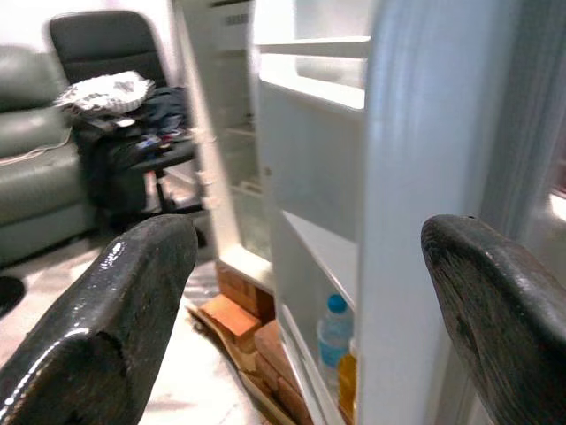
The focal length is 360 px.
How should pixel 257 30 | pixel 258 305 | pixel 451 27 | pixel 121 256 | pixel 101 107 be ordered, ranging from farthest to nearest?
pixel 101 107 > pixel 258 305 > pixel 257 30 > pixel 451 27 > pixel 121 256

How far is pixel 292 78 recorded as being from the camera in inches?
18.33

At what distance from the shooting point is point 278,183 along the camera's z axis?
1.910ft

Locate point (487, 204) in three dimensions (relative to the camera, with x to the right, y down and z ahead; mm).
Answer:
(140, -3, 241)

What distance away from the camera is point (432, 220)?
0.096m

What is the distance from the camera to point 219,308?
3.810ft

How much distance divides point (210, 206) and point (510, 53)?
0.900 m

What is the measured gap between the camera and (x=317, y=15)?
1.451 feet

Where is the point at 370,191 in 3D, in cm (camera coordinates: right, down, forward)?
(5.9, -1.1, 23.5)

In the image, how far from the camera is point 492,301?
0.223ft

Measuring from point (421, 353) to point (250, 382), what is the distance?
2.397ft

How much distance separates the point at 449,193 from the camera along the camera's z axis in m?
0.237

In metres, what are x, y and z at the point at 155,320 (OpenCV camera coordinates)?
(-0.026, 0.023, 0.074)

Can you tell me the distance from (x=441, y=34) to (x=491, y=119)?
6.2 cm

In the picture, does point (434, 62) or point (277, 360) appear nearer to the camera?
point (434, 62)

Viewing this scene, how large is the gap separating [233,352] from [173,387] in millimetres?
184

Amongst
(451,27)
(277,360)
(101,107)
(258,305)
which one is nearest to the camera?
(451,27)

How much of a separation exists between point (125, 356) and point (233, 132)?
980 mm

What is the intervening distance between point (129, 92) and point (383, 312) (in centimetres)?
153.7

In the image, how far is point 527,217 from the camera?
0.756 ft

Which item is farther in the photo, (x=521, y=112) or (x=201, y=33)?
(x=201, y=33)

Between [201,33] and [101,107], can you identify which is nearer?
[201,33]

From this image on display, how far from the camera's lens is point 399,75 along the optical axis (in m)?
0.204
